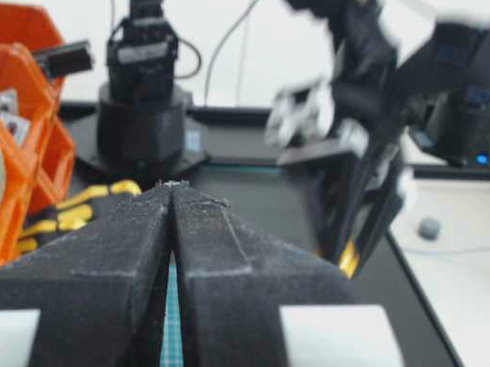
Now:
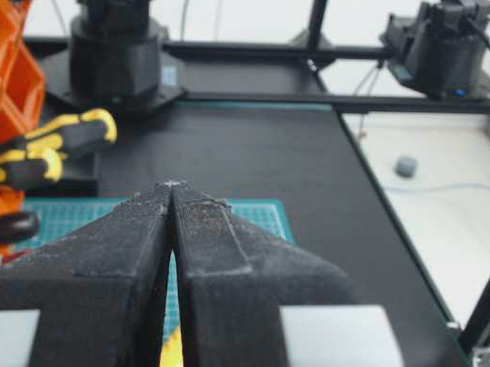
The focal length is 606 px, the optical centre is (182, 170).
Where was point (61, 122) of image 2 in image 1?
[91, 193]
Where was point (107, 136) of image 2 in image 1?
hidden
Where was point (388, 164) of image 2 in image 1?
[411, 226]
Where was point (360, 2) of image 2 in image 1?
hidden
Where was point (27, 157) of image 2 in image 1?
[58, 228]
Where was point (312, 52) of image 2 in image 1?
hidden
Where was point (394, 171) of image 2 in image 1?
[417, 233]
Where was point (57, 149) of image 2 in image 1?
[87, 220]
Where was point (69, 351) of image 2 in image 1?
on the gripper
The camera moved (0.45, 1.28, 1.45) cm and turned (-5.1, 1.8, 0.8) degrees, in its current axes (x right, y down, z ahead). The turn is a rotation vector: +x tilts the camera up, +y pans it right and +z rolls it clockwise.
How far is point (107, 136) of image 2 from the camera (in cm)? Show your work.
Same point in image 1: hidden, so can't triangulate
Depth ≈ 43.7 cm
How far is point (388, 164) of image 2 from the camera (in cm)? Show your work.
Same point in image 1: (411, 226)
Lens distortion: small
With the camera's turn undone = (411, 226) rotated by (5.1, -1.8, -0.8) degrees = (389, 169)
Disparity in y = 169 - 164 = 5 px, too small to triangulate
Depth ≈ 199.5 cm
